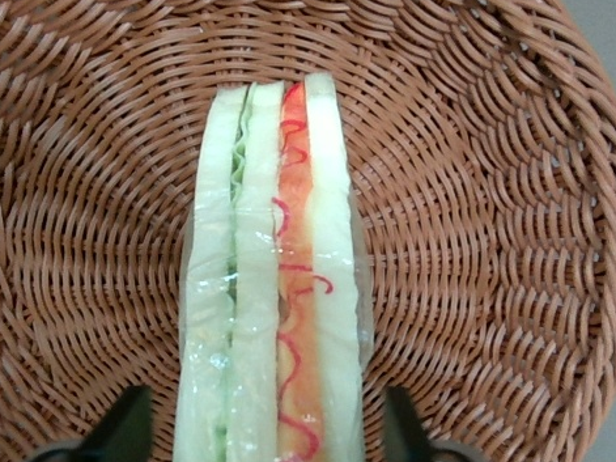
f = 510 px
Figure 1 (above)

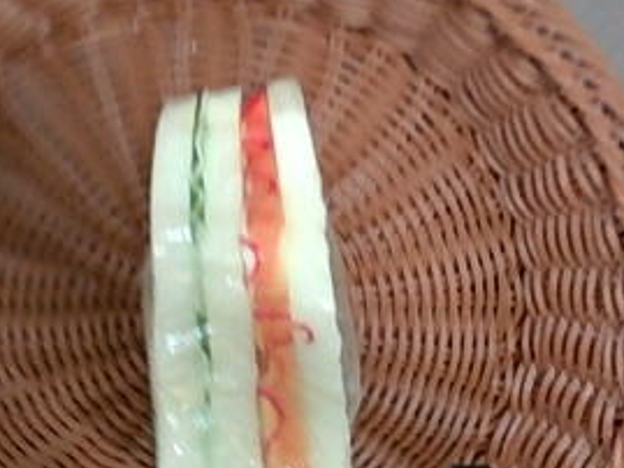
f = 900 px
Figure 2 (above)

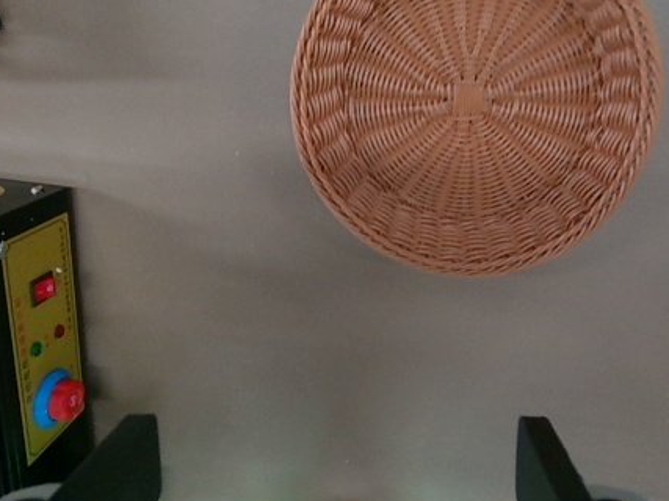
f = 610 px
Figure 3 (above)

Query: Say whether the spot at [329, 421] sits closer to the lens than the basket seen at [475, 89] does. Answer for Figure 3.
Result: no
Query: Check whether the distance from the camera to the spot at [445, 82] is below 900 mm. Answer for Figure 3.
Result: yes
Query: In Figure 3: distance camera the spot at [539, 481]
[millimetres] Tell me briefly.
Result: The depth is 122 mm.
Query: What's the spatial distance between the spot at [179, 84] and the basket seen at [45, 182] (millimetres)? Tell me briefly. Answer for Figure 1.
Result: It's about 74 mm.
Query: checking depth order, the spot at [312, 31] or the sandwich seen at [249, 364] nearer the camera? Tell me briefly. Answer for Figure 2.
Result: The sandwich seen at [249, 364] is closer.
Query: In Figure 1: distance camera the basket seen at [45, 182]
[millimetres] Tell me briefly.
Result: I'd estimate 223 mm.
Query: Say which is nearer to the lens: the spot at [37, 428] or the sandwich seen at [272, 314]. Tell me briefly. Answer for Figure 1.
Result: The sandwich seen at [272, 314], by the look of it.
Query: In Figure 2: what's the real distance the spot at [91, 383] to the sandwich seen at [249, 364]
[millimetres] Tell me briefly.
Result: Close to 108 mm.
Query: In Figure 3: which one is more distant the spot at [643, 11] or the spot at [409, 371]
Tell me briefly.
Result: The spot at [409, 371].
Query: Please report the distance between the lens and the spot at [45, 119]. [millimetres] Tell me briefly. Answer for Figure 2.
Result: Roughly 306 mm from the viewpoint.
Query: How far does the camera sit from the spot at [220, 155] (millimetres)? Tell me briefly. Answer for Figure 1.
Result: Looks like 170 mm.
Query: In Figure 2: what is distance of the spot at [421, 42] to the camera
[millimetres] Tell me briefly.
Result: Close to 296 mm.
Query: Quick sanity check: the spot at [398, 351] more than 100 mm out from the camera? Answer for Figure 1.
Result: yes
